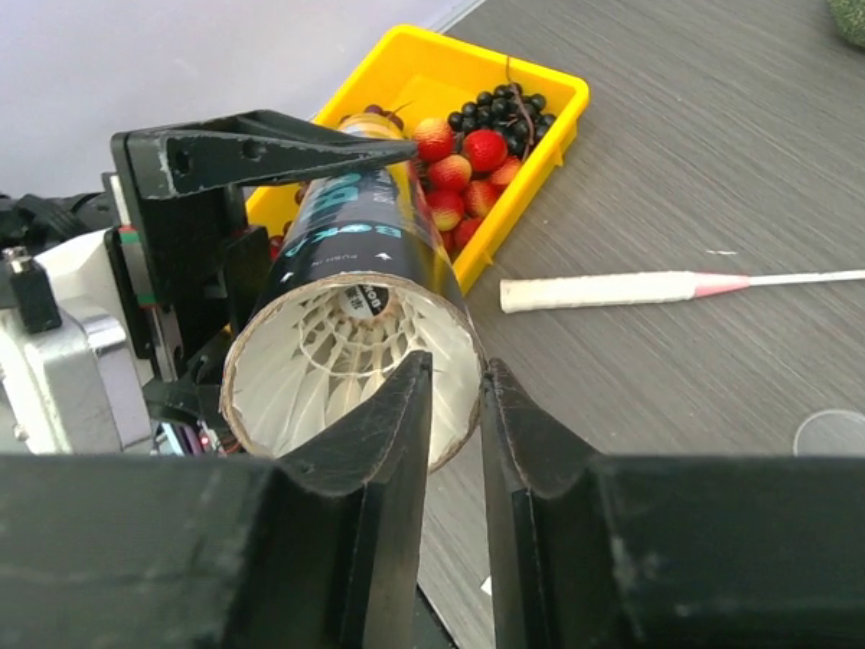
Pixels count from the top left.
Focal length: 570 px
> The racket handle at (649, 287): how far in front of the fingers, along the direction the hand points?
About 23 centimetres.
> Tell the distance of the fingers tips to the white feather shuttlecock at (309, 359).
About 5 centimetres.
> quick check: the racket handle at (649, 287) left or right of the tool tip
Right.
